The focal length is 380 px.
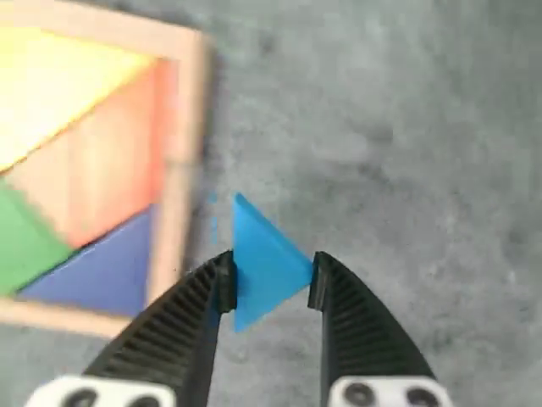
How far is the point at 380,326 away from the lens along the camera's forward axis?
0.093 m

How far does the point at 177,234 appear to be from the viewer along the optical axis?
13.8 cm

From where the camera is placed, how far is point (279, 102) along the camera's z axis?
13.1cm

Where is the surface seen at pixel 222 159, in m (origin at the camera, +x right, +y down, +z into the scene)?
(-0.016, -0.014, 0.137)

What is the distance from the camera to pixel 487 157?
0.455 ft

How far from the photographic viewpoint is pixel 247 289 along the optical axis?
0.123 metres

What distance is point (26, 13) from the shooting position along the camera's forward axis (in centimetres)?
11.4

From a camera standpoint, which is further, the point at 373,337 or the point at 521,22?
the point at 521,22

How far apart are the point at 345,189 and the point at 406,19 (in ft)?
0.193

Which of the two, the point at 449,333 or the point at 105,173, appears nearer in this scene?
the point at 105,173

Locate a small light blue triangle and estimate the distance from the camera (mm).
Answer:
(266, 266), 120 mm

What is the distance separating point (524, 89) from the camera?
131 millimetres

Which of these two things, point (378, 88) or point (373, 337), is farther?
point (378, 88)

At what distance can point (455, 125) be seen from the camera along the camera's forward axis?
0.135 metres

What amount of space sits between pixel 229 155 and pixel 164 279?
0.170 ft

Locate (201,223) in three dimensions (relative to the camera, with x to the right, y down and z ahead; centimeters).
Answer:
(-2.5, 0.9, 14.6)

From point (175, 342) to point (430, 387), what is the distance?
5.4 cm

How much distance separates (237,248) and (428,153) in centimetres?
7.6
